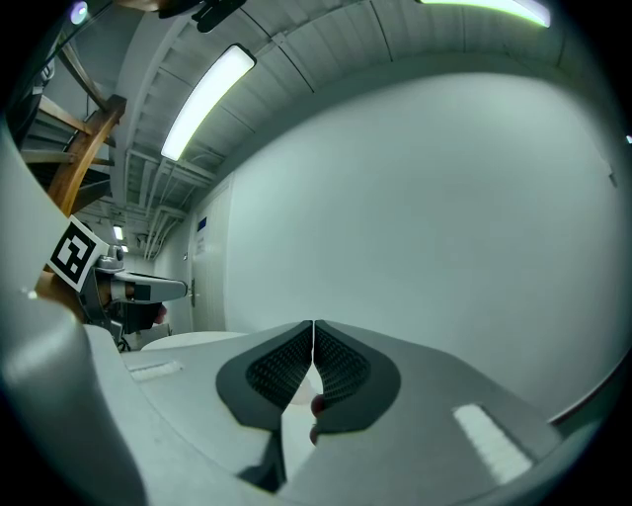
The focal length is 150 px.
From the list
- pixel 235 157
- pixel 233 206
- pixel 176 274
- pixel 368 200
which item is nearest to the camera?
pixel 368 200

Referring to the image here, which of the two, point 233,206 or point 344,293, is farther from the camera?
point 233,206

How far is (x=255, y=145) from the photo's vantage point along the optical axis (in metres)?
1.113

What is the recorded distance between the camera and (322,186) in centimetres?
69.5

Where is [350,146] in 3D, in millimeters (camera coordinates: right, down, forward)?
(172, -512, 640)

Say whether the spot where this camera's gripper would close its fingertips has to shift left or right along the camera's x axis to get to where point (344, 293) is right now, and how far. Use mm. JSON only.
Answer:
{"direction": "right", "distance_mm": 123}

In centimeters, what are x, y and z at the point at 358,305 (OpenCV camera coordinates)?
(16.8, 21.2, 54.3)

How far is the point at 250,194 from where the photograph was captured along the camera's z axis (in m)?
1.003

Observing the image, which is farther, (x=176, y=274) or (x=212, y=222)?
(x=176, y=274)

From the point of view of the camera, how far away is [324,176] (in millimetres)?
695

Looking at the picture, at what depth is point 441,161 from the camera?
42.6cm

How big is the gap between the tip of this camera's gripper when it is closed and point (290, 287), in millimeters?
633

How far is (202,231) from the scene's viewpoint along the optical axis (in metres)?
1.449

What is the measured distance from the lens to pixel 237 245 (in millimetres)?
999

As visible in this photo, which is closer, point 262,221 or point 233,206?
point 262,221

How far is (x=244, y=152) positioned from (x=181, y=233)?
1.949m

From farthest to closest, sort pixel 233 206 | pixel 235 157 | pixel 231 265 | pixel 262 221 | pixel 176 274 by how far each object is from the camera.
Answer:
pixel 176 274, pixel 235 157, pixel 233 206, pixel 231 265, pixel 262 221

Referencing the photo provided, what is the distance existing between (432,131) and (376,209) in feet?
1.477

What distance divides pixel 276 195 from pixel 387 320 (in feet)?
2.785

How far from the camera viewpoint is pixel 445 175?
1.375 feet

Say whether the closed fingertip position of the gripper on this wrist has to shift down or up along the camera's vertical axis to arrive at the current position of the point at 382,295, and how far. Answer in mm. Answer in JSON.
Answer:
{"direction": "down", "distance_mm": 108}

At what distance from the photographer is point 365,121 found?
0.609 metres

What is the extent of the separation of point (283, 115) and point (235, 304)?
1.547 meters

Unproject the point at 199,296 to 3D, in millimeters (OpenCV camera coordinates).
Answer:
(-1235, 497, 1334)

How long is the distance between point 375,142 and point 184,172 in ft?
6.303

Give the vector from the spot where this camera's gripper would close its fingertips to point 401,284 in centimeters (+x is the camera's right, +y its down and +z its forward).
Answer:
(31.0, 6.5, 37.0)

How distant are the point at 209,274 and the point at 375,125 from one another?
1665 millimetres
